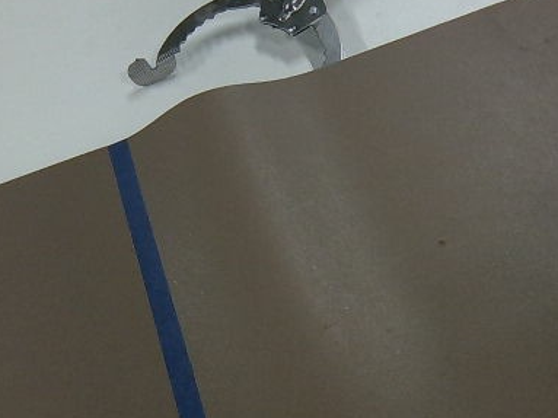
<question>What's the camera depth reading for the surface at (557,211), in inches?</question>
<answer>11.1</answer>
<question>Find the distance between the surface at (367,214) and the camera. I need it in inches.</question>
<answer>11.8</answer>
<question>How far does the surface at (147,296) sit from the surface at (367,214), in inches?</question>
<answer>4.0</answer>
